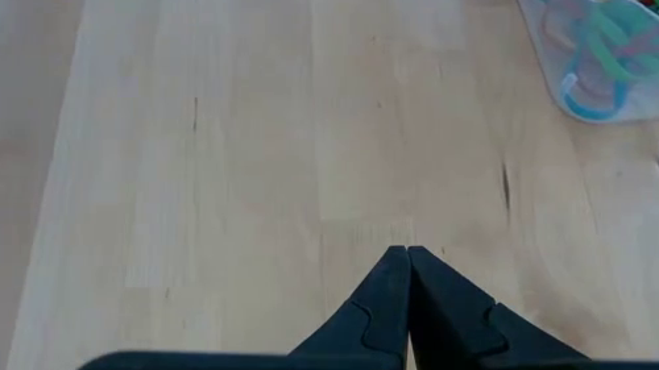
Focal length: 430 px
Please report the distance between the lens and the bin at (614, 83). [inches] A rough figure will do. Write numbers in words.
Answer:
Nine inches
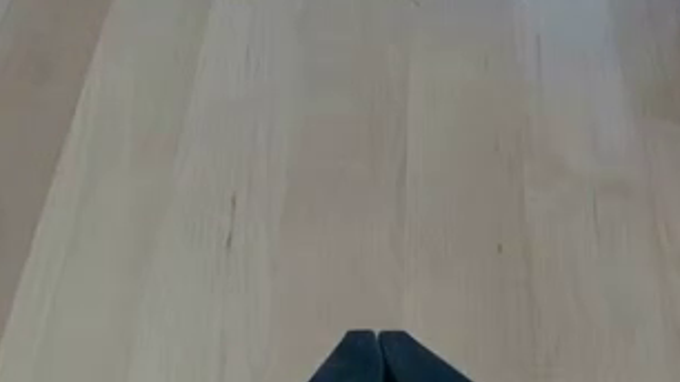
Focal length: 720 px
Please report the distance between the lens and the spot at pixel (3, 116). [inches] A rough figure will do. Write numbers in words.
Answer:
Twelve inches
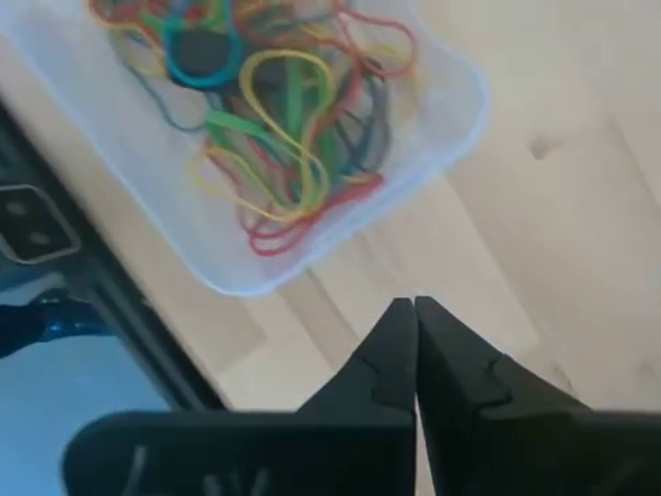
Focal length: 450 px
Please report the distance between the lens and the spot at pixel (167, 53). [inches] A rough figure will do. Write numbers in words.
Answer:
Eight inches
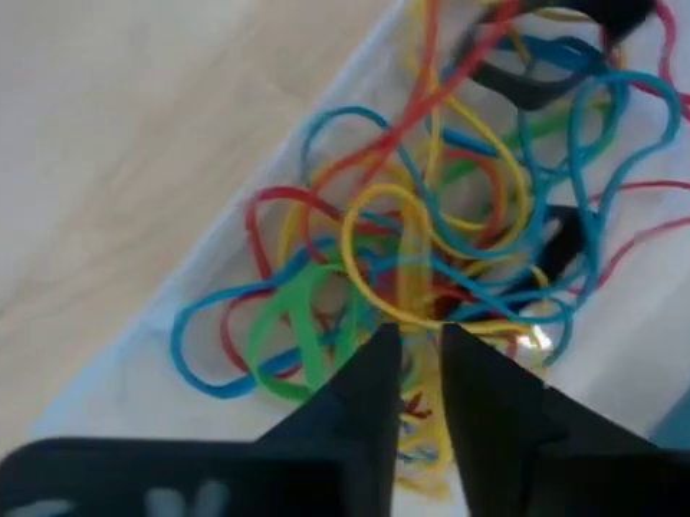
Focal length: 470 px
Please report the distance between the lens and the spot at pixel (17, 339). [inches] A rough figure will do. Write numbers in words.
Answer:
Six inches
